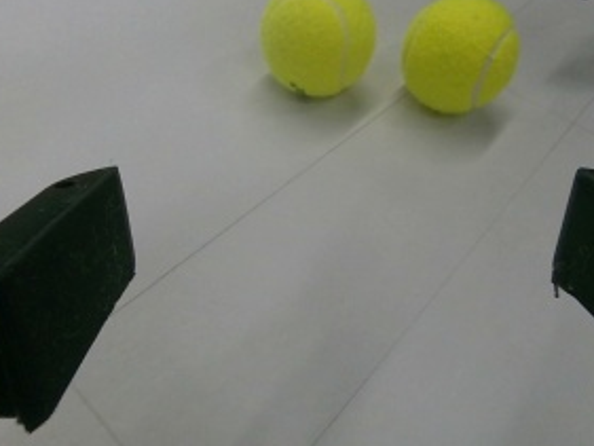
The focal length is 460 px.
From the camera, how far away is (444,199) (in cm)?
24.0

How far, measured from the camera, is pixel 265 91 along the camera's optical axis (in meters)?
0.282

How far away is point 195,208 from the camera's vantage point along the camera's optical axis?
22.1 centimetres

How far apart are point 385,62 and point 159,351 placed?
241 millimetres

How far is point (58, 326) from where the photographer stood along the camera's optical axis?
0.073 meters

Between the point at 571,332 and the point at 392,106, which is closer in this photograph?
the point at 571,332

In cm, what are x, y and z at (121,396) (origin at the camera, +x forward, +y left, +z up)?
(16.4, 6.2, -6.2)

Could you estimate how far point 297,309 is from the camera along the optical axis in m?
0.192

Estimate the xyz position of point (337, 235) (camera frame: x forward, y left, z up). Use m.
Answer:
(0.219, -0.019, -0.006)

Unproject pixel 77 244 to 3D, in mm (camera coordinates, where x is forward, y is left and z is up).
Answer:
(78, 37, -4)

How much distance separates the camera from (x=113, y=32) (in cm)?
30.4

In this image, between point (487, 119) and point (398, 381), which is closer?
point (398, 381)

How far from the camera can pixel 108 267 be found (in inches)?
3.43

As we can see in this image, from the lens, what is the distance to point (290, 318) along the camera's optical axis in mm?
190

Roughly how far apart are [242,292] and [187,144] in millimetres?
95

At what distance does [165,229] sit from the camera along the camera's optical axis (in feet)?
0.694

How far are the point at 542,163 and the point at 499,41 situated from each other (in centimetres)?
7.7

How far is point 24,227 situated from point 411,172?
0.686 feet

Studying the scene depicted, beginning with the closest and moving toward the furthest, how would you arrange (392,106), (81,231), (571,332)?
(81,231) < (571,332) < (392,106)

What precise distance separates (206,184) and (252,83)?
8.9 cm

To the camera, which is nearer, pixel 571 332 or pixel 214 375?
pixel 214 375

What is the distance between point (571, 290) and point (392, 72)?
0.249 meters

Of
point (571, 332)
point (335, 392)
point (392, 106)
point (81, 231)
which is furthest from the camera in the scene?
point (392, 106)
